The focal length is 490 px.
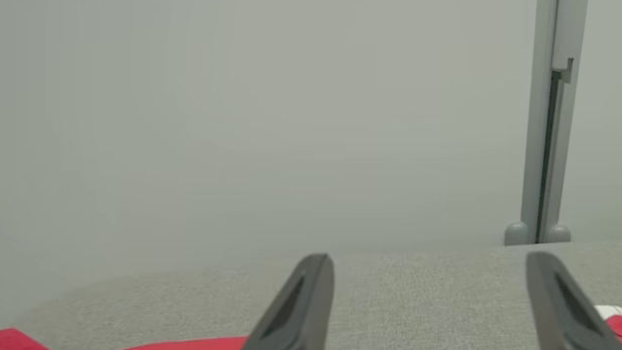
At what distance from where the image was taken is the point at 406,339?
0.329m

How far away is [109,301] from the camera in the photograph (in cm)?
46.9

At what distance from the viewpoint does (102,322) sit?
1.421 ft

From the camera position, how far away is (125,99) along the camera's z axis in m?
0.775

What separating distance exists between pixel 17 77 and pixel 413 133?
54.3cm

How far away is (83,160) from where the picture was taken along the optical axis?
0.816 meters

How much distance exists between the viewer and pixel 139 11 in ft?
2.394

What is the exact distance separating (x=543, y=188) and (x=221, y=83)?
1.670 ft

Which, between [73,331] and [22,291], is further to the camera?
[22,291]

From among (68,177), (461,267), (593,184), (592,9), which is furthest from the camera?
(68,177)

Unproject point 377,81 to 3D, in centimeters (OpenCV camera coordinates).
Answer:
(9.6, -13.3, 71.2)

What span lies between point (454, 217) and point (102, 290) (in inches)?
19.59

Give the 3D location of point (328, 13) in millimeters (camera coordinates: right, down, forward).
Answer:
(28, -214, 692)

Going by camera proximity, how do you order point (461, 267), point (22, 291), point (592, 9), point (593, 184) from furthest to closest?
point (22, 291) > point (593, 184) > point (592, 9) > point (461, 267)

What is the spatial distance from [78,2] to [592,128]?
2.367ft

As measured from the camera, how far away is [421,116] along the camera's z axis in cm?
71.9

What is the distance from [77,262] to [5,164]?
17.7cm

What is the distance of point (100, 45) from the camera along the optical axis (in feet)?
2.467

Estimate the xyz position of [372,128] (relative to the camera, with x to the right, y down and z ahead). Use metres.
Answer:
(0.092, -0.068, 0.737)

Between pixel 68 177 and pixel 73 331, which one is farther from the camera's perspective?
pixel 68 177

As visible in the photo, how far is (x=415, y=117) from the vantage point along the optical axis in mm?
722

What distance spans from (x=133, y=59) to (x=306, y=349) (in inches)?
28.87

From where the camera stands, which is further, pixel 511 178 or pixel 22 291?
pixel 22 291
